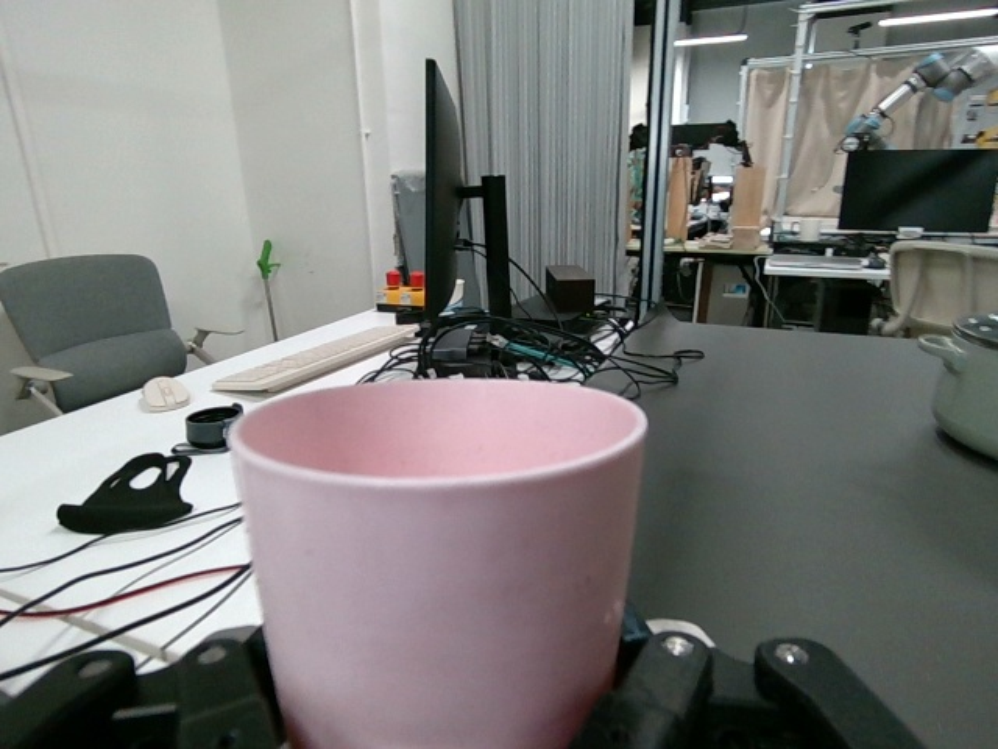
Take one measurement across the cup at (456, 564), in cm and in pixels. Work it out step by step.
Real size ~ 5.6 cm
Edge pixels: (253, 564), (629, 564)
Size in pixels = 629 - 253 = 376 px
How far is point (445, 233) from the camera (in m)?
0.88
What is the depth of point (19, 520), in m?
0.62
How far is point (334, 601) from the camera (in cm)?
7.9
